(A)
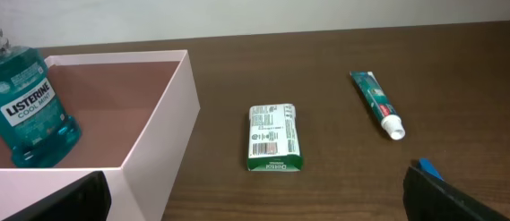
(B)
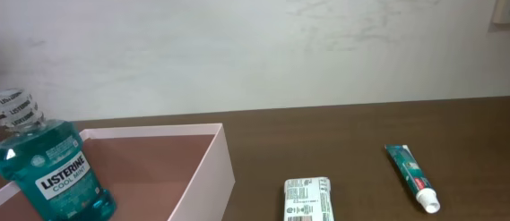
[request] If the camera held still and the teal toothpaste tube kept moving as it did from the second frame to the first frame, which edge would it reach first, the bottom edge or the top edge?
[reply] The top edge
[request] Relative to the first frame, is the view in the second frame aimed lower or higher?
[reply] Higher
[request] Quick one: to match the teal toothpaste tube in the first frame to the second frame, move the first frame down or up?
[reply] Down
